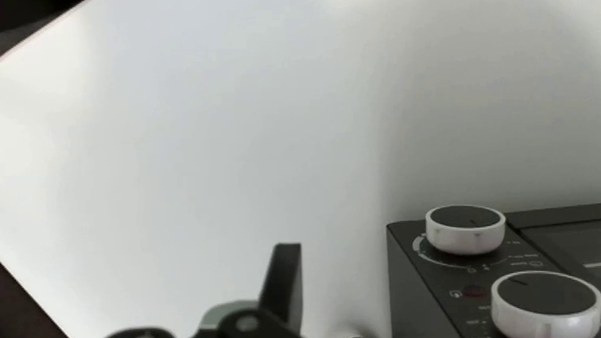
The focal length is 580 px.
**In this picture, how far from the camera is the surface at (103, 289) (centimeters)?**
Approx. 36.6 cm

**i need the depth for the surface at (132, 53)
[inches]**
Approx. 13.8 in

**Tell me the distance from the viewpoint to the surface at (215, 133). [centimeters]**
Approx. 35.9 cm

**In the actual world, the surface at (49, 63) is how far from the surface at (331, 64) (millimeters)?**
Approx. 161 mm

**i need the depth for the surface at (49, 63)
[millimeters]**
Approx. 348 mm

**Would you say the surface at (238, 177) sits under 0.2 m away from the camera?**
No

